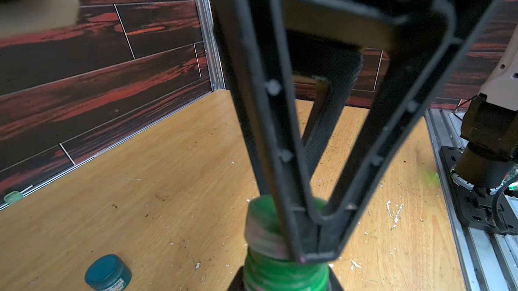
Query: Estimate how far from the lens the small blue-lidded jar is. (Unit: centimeters)
Result: ~23 centimeters
Query: Does the small blue-lidded jar have a width larger than 2 centimeters? (Y/N)
Result: Y
